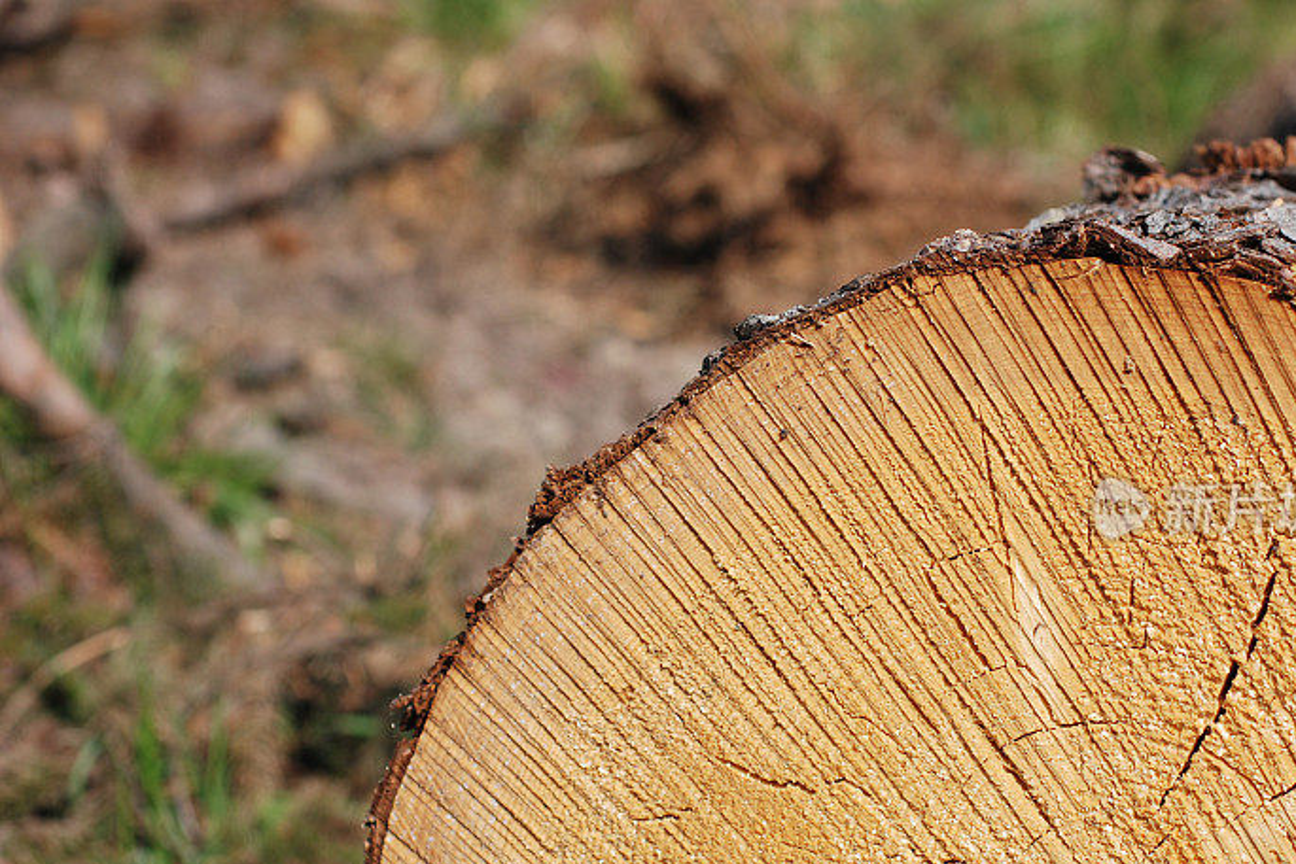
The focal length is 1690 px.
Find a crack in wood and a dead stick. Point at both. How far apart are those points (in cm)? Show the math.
Crack in wood: at (1226, 685), depth ≈ 50.3 cm
Dead stick: at (332, 171), depth ≈ 150.7 cm
Difference in the image plane ≈ 62.6 cm
Depth difference = 150.7 - 50.3 = 100.4 cm
Straight-line distance = √(difference in the image plane² + depth difference²) = √(62.6² + 100.4²) = 118.3 cm
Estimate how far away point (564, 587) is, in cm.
50.5
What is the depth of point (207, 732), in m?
0.945
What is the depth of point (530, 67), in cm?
163.6
